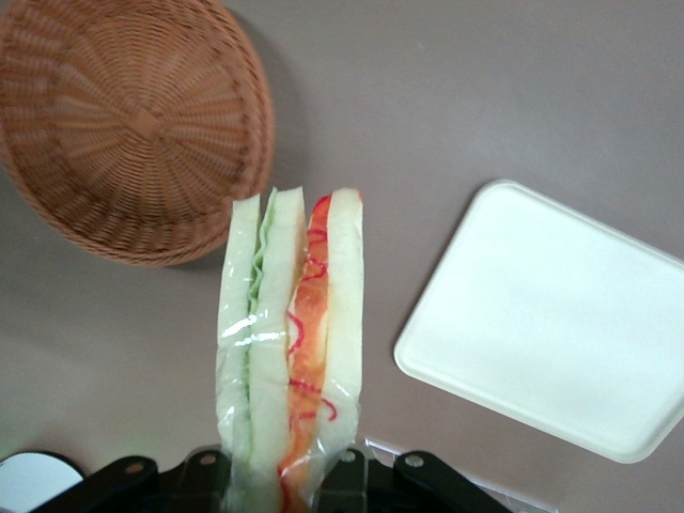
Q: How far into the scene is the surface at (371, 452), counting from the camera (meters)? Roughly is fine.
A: 0.11 meters.
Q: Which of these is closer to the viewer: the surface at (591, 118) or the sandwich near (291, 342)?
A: I'd say the sandwich near (291, 342).
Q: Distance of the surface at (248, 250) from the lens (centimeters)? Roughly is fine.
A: Somewhere near 14 centimeters.
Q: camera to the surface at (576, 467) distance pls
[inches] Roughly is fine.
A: Close to 22 inches.
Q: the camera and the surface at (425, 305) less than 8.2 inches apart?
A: no
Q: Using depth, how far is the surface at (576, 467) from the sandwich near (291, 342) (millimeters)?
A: My estimate is 615 millimeters.
